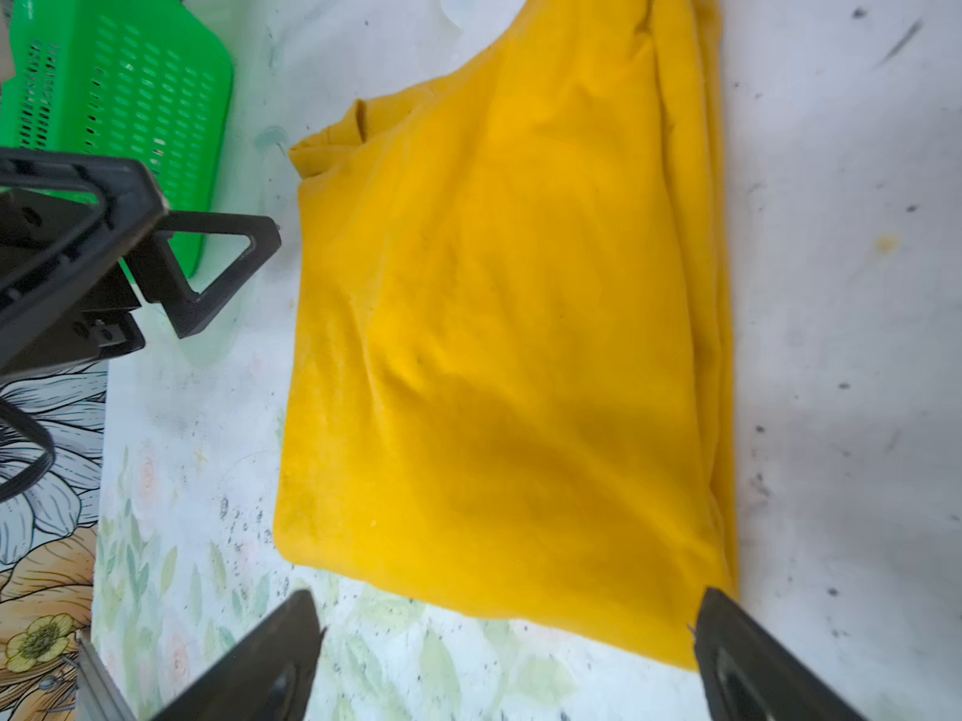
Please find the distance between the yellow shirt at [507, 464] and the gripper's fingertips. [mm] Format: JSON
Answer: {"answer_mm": 53}
